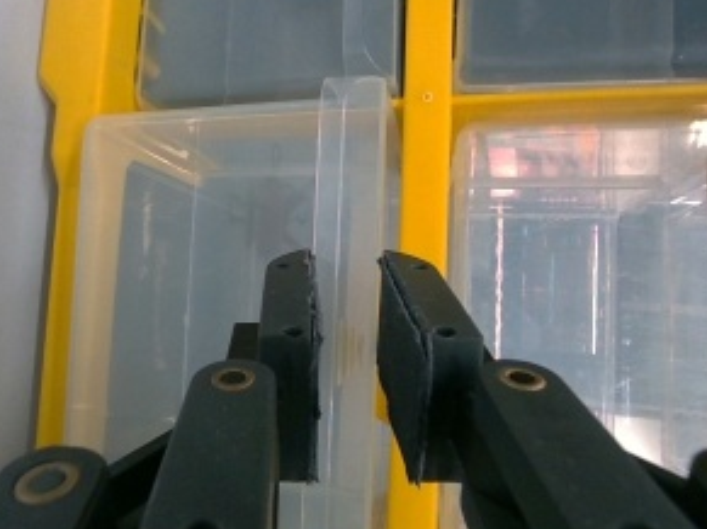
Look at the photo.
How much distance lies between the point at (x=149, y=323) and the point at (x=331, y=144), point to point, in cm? Best guess: 8.6 cm.
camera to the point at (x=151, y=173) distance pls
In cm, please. Roughly 15.1 cm from the viewpoint.
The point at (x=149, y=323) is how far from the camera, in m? Approximately 0.150 m.
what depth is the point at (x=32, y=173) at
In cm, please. About 14.7 cm from the camera.
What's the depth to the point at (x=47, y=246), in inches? About 6.0 in from the camera.
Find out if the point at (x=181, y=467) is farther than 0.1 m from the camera no
